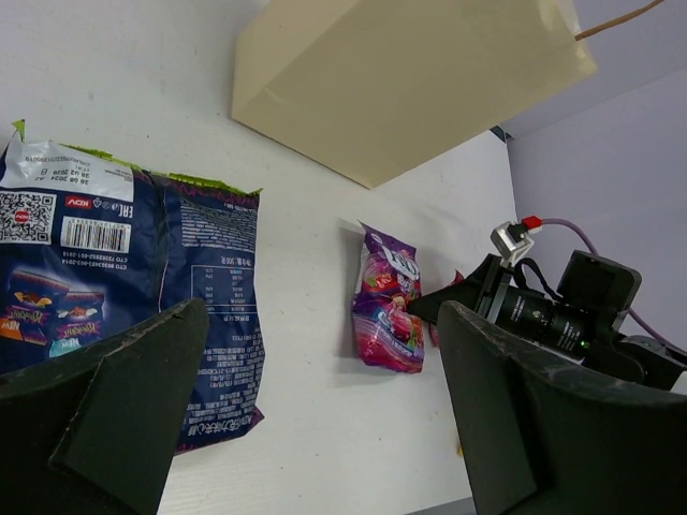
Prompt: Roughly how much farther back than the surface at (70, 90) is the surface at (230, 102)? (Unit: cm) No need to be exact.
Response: 10 cm

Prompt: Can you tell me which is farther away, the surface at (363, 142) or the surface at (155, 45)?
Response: the surface at (363, 142)

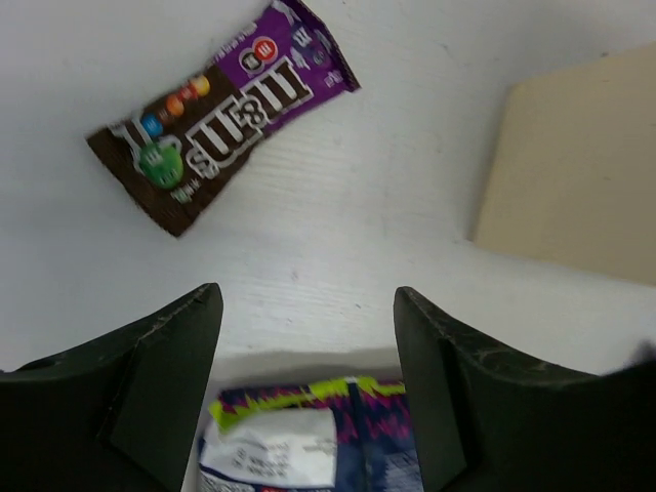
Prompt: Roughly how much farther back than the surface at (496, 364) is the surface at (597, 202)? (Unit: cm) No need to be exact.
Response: 12 cm

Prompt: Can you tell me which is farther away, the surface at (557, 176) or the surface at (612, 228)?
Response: the surface at (557, 176)

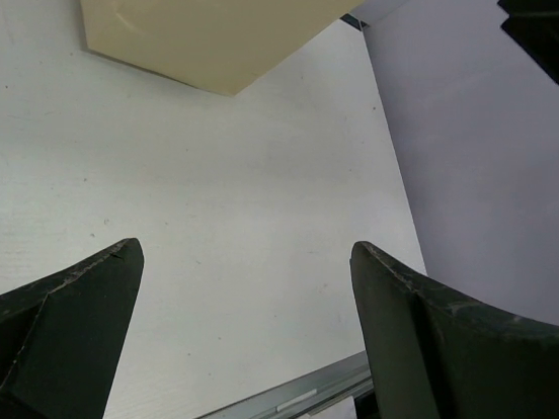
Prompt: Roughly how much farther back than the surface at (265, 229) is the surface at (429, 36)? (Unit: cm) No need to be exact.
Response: 34 cm

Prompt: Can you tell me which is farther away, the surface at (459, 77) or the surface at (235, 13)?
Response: the surface at (459, 77)

